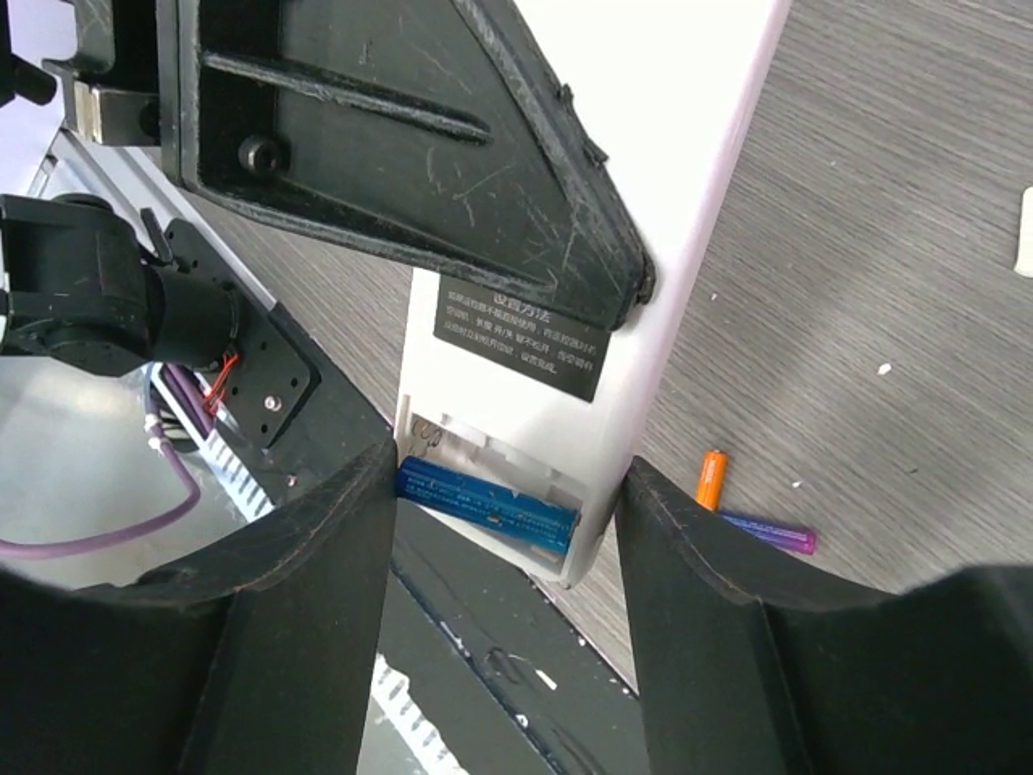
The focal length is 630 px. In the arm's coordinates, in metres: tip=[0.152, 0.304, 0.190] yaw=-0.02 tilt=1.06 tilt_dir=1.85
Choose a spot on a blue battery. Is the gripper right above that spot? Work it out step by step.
Blue battery: pixel (533, 520)
Spot straight below the gripper: (507, 463)
Error right in the picture ≈ 0.012 m
Error up in the picture ≈ -0.012 m
Picture right, in the arm's axes = (cos(yaw), sin(yaw)) = (cos(-0.02), sin(-0.02)) = (1.000, -0.020)
Picture up, in the arm's axes = (-sin(yaw), cos(yaw)) = (0.020, 1.000)
Move = error right × picture right + error up × picture up = 0.012 × (1.000, -0.020) + (-0.012) × (0.020, 1.000) = (0.012, -0.012) m
Target = tip + move = (0.152, 0.304) + (0.012, -0.012) = (0.164, 0.292) m
Distance to move = √(0.012² + (-0.012)²) = 0.017 m
Lined up (within 0.02 m)? 0.017 < 0.02, so yes
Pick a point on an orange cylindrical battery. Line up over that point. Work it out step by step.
Orange cylindrical battery: pixel (715, 460)
Spot straight below the gripper: (507, 463)
Error right in the picture ≈ 0.017 m
Error up in the picture ≈ 0.000 m
Picture right, in the arm's axes = (cos(yaw), sin(yaw)) = (cos(-0.02), sin(-0.02)) = (1.000, -0.020)
Picture up, in the arm's axes = (-sin(yaw), cos(yaw)) = (0.020, 1.000)
Move = error right × picture right + error up × picture up = 0.017 × (1.000, -0.020) + 0.000 × (0.020, 1.000) = (0.017, 0.000) m
Target = tip + move = (0.152, 0.304) + (0.017, 0.000) = (0.169, 0.304) m
Distance to move = √(0.017² + 0.000²) = 0.017 m
Lined up already (within 0.02 m)? 0.017 < 0.02, so yes
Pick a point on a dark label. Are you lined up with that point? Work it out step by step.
Dark label: pixel (496, 326)
Spot straight below the gripper: (507, 463)
Error right in the picture ≈ 0.011 m
Error up in the picture ≈ 0.026 m
Picture right, in the arm's axes = (cos(yaw), sin(yaw)) = (cos(-0.02), sin(-0.02)) = (1.000, -0.020)
Picture up, in the arm's axes = (-sin(yaw), cos(yaw)) = (0.020, 1.000)
Move = error right × picture right + error up × picture up = 0.011 × (1.000, -0.020) + 0.026 × (0.020, 1.000) = (0.012, 0.026) m
Target = tip + move = (0.152, 0.304) + (0.012, 0.026) = (0.164, 0.330) m
Distance to move = √(0.012² + 0.026²) = 0.029 m
Lined up (within 0.02 m)? 0.029 ≥ 0.02, so no
